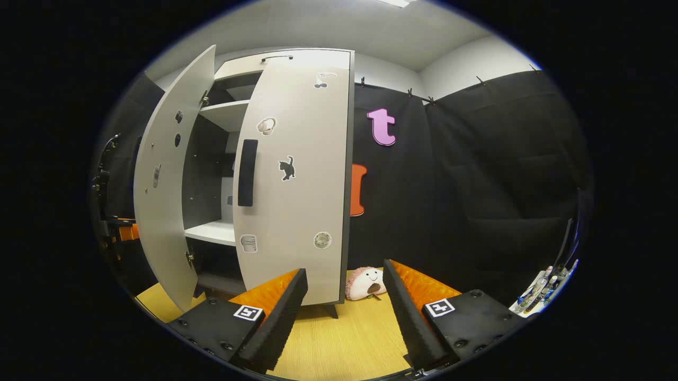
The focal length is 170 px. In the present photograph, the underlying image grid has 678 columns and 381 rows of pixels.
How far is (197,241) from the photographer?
1.426ft

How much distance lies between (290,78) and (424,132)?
3.423ft

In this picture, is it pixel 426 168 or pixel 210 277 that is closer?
pixel 210 277

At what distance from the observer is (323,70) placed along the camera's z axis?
40.0 cm

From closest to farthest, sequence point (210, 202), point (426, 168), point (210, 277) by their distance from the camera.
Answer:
point (210, 277) < point (210, 202) < point (426, 168)

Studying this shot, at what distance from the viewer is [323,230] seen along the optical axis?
1.336ft

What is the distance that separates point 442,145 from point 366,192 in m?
0.691

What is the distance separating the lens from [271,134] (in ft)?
1.181

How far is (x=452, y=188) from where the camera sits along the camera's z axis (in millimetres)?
935

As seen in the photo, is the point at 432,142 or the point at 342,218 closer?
the point at 342,218

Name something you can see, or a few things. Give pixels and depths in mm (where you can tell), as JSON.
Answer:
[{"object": "counter", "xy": [344, 338]}, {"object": "small black cat sticker", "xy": [287, 168], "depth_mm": 375}, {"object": "plush toy", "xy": [365, 283], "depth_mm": 606}, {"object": "black handle", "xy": [248, 172], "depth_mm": 311}]

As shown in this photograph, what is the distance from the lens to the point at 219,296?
434 mm

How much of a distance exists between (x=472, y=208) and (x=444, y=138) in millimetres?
582

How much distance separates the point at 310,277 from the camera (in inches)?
15.73

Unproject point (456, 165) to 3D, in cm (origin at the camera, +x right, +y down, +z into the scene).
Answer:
(76.6, -21.5, 91.1)

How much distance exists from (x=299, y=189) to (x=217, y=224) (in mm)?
452

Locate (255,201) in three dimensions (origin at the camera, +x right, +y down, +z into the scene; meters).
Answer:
(-0.192, 0.017, 0.352)

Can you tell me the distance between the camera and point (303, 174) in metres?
0.388
